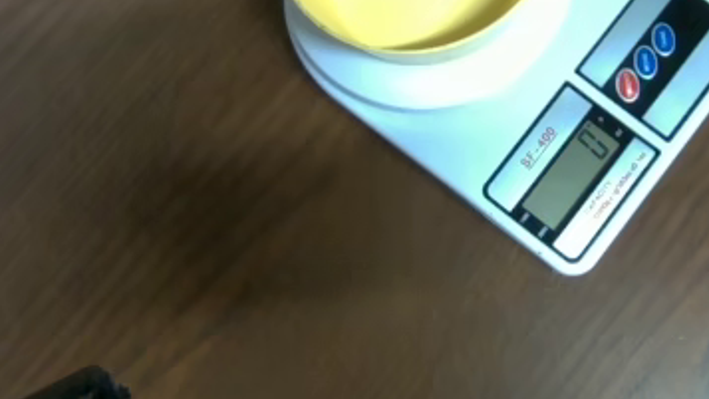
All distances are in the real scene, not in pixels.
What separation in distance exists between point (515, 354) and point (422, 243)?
0.226ft

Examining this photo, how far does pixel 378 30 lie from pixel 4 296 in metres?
0.24

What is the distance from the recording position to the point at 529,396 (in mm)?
292

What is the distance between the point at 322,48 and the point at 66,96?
16.7 cm

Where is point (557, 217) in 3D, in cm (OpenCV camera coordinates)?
(9.3, 0.8, 28.7)

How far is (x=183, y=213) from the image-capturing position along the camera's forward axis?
35.0 centimetres

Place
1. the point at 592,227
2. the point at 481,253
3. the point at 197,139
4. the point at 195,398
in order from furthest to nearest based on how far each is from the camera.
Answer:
1. the point at 197,139
2. the point at 195,398
3. the point at 481,253
4. the point at 592,227

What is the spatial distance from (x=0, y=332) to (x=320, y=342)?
6.77 inches

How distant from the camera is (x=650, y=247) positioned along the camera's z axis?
0.953 ft

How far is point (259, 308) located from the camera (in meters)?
0.33

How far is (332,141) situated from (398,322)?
0.322 feet

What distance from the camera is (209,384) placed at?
32.9cm

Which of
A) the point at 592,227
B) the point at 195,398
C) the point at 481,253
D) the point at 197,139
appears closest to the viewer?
the point at 592,227

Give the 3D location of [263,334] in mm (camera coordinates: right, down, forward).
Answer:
(-44, 66, 327)

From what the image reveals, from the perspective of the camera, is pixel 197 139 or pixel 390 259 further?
pixel 197 139

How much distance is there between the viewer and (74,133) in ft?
1.23

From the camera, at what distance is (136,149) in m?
0.36

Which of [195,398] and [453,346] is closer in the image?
[453,346]

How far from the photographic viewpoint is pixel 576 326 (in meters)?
0.29

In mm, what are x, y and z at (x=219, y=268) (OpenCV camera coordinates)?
(-67, 35, 339)

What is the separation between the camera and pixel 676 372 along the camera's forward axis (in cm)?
27.8

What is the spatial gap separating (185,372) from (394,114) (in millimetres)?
164

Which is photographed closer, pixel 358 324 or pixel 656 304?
pixel 656 304
